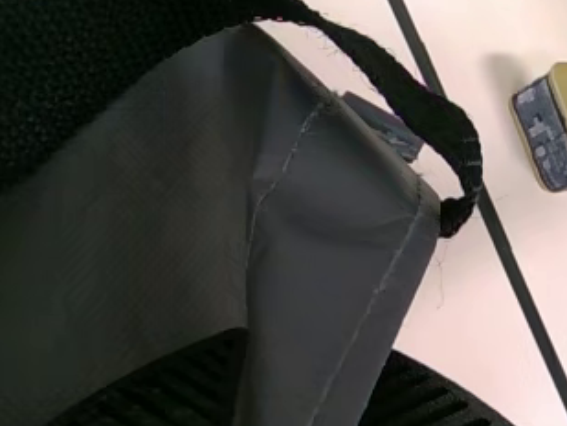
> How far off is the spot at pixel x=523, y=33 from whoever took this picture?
~652 millimeters
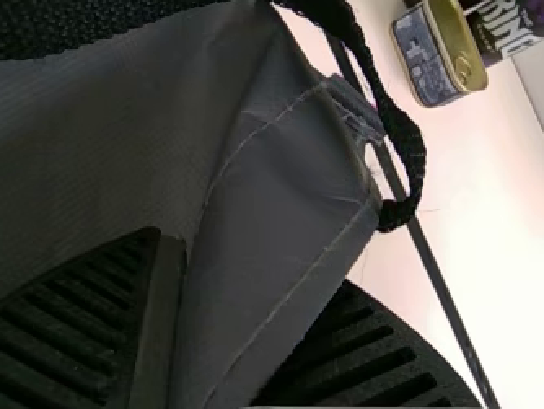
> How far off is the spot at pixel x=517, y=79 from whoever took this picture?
~745 millimeters
